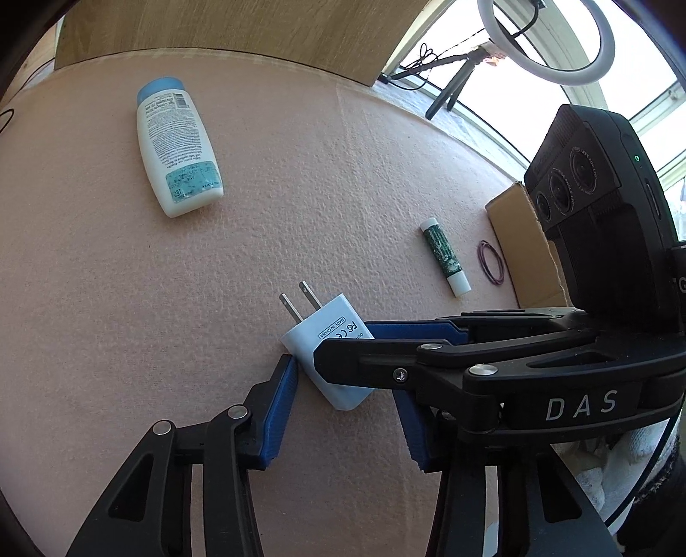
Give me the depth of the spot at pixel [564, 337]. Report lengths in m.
0.062
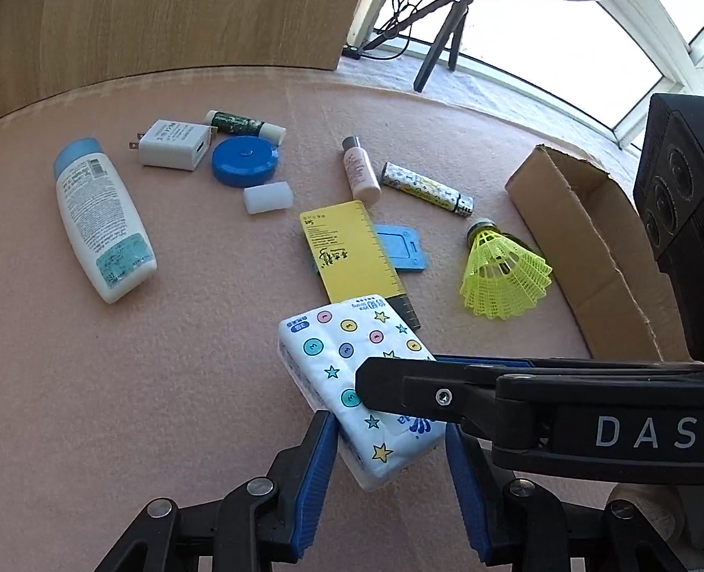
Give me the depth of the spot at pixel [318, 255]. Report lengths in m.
0.206
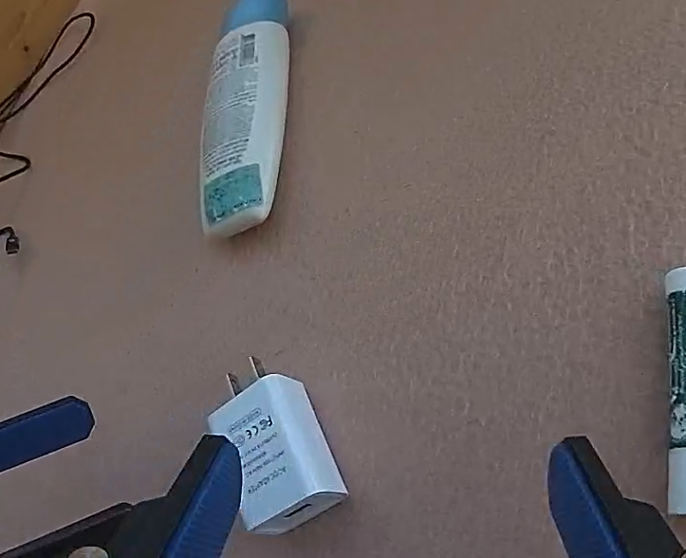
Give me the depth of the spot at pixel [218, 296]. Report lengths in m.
0.260
